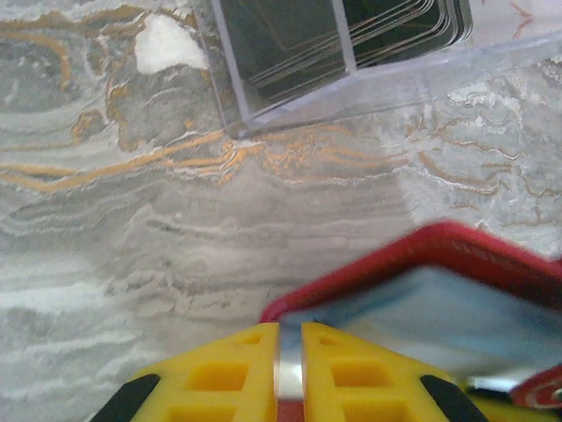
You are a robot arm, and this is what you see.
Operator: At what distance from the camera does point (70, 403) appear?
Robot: About 3.7 inches
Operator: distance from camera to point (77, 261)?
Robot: About 3.7 inches
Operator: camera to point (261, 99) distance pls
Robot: About 4.1 inches
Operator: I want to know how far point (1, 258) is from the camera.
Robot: About 3.5 inches
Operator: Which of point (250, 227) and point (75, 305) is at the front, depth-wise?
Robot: Point (75, 305)
